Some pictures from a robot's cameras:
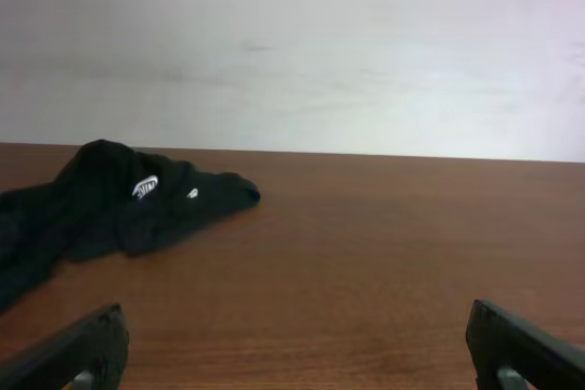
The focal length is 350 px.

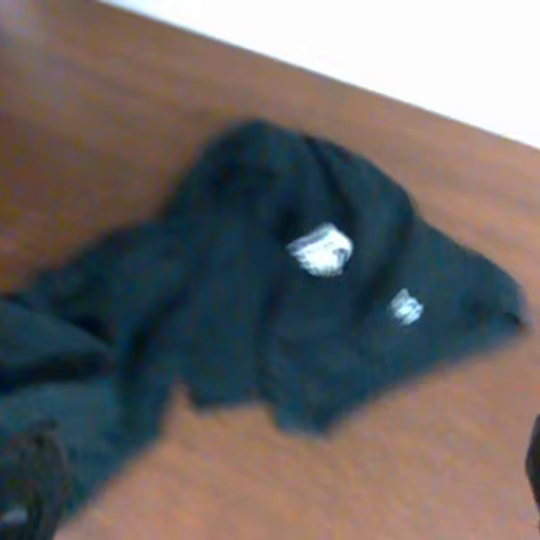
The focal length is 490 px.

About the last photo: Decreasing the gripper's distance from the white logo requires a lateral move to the right.
